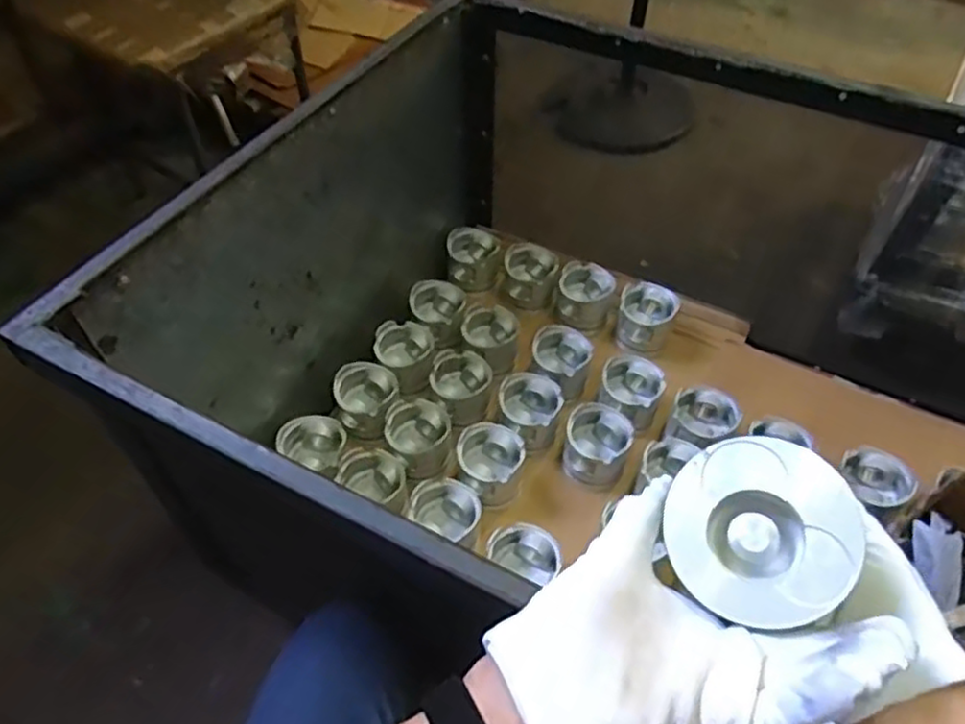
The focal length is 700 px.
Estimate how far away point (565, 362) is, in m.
1.071
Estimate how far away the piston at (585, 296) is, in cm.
119.2
